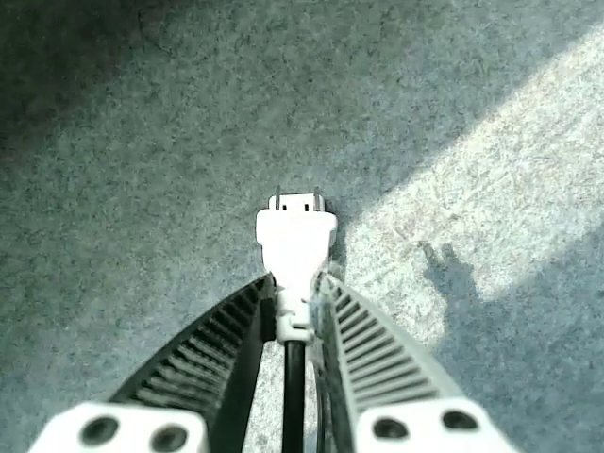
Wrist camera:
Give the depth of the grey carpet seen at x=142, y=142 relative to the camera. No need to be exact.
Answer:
27 centimetres.
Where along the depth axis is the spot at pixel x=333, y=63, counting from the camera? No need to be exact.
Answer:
The depth is 26 centimetres.
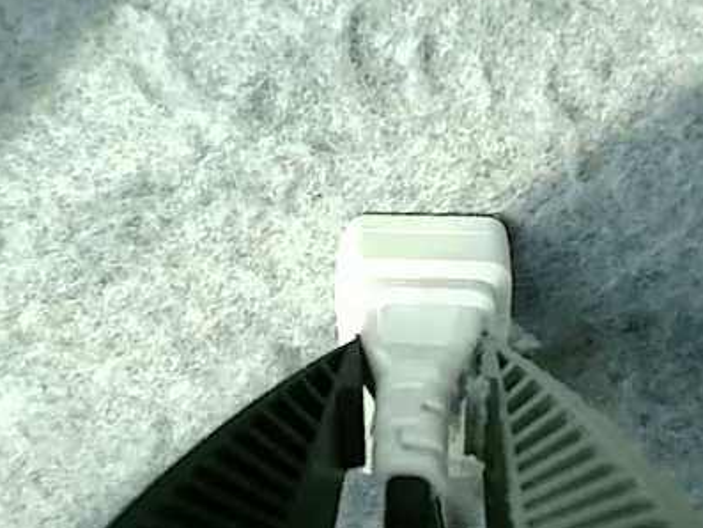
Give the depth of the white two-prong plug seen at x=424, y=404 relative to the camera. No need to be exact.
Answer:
12 centimetres.
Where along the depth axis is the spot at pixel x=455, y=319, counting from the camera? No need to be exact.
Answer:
The depth is 12 centimetres.
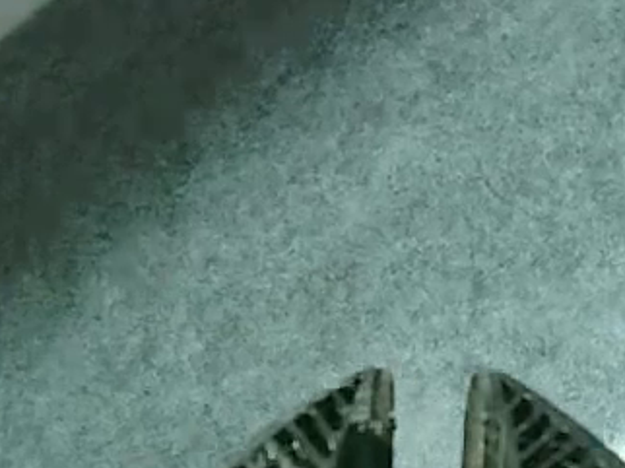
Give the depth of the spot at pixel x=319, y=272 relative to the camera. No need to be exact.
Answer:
30 centimetres.
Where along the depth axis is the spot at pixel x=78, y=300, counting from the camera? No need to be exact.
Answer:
The depth is 33 centimetres.
